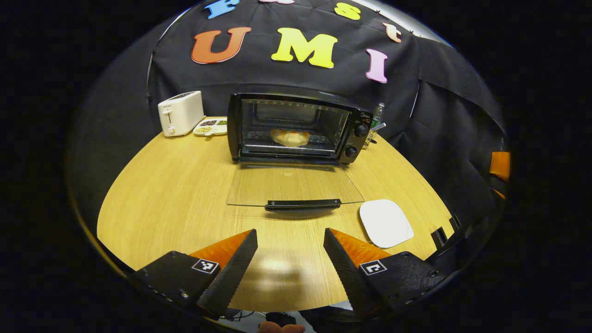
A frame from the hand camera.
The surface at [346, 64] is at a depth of 0.591 m.
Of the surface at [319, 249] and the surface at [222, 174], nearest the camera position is the surface at [319, 249].
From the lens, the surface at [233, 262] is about 0.076 m away.
